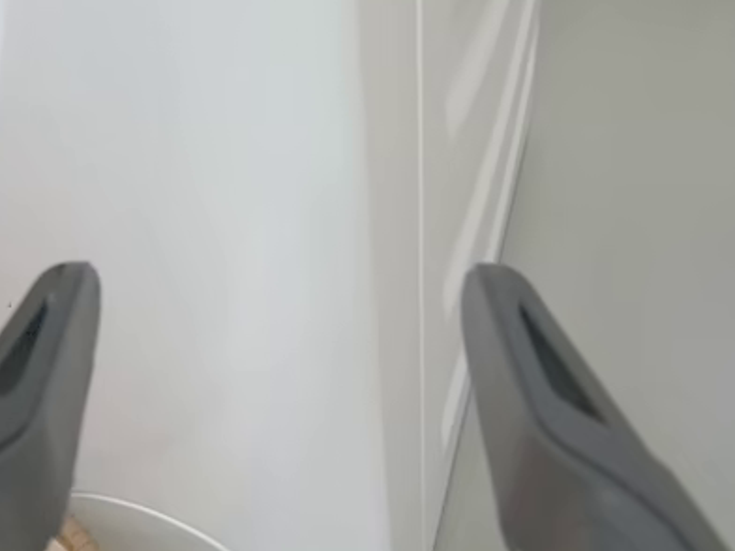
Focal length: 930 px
[INFO] farthest of the spot at x=177, y=246 and the spot at x=589, y=119: spot at x=589, y=119
[INFO] estimated depth of the spot at x=606, y=4 (meters): 0.80
[INFO] the spot at x=685, y=387 depth from viewpoint (meters): 0.56
[INFO] range the spot at x=574, y=4 to the spot at x=589, y=119 (meters): 0.15
[INFO] the spot at x=330, y=437 z-depth (meters): 0.28
[INFO] depth to the spot at x=574, y=4 (meters): 0.80
[INFO] the spot at x=606, y=4–the spot at x=330, y=437 distance (meters): 0.63
